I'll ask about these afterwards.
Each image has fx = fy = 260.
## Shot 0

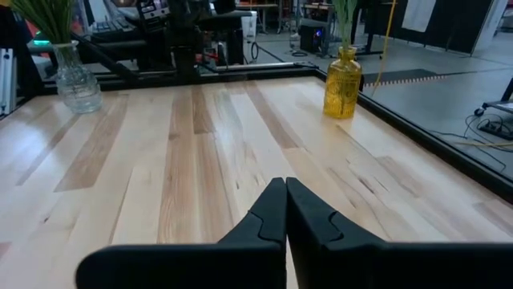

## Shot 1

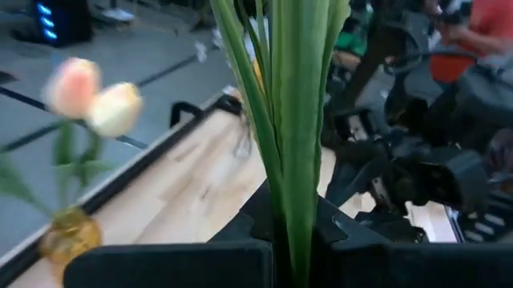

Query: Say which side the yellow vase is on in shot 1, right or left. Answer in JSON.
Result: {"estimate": "left"}
